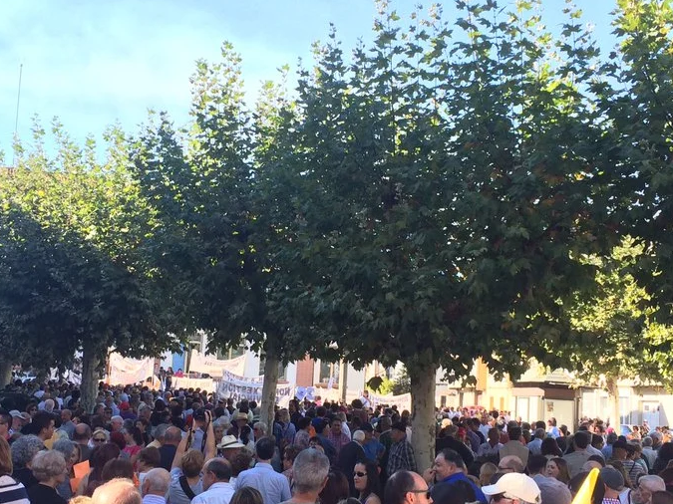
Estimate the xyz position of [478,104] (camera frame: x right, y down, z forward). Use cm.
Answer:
(177, -185, 1260)

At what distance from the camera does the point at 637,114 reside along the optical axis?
11442 mm

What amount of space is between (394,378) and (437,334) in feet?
143

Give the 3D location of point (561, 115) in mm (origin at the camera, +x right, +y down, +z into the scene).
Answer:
(2744, -1669, 12276)

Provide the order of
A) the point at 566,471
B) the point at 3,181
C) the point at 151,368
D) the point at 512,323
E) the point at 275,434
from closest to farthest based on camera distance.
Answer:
the point at 566,471
the point at 512,323
the point at 275,434
the point at 3,181
the point at 151,368

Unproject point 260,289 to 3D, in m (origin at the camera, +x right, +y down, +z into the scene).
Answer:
(-1.34, 0.66, 17.57)

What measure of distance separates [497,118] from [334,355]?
439cm

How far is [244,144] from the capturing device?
18.7m

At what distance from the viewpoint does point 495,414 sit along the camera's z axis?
2807cm

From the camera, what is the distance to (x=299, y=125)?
15023mm

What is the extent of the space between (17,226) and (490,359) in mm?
16832

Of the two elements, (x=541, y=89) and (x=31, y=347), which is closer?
(x=541, y=89)

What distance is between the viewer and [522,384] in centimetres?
2755

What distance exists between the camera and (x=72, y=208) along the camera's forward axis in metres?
28.0

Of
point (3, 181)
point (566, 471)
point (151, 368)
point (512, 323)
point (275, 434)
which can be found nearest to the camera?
point (566, 471)

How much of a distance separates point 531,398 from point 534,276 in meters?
27.2

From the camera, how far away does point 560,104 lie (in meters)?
13.2

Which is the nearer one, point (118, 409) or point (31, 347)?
point (118, 409)

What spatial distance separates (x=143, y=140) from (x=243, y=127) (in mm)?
2556

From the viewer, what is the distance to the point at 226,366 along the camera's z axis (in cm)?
4128

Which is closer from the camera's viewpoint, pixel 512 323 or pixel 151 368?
pixel 512 323

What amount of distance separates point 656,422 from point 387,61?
1252 inches

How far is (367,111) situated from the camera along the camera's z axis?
547 inches
